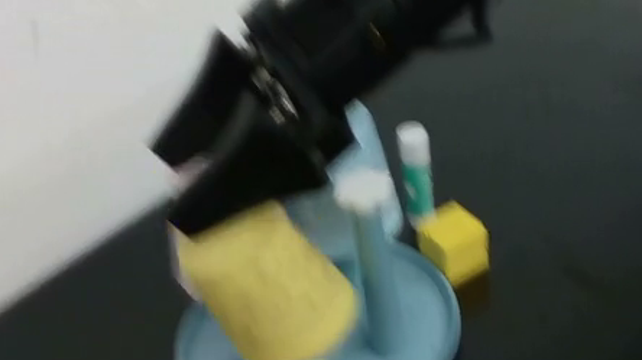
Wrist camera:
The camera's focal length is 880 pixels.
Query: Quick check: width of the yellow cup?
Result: about 67 mm
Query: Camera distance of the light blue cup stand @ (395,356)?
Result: about 604 mm
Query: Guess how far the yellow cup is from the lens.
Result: about 481 mm
